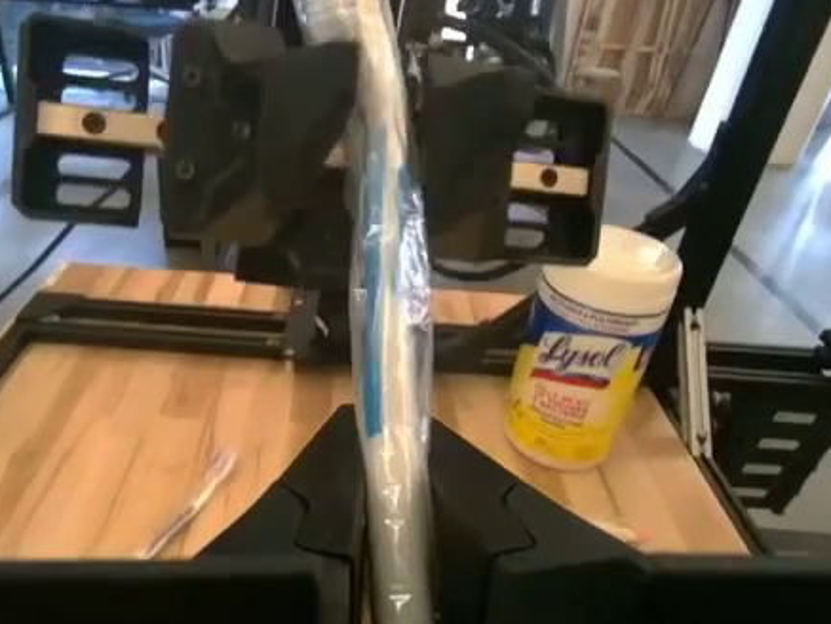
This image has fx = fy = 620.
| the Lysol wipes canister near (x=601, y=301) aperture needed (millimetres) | 101 |
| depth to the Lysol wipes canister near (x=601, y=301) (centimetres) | 49.2 |
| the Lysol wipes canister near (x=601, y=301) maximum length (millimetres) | 227 |
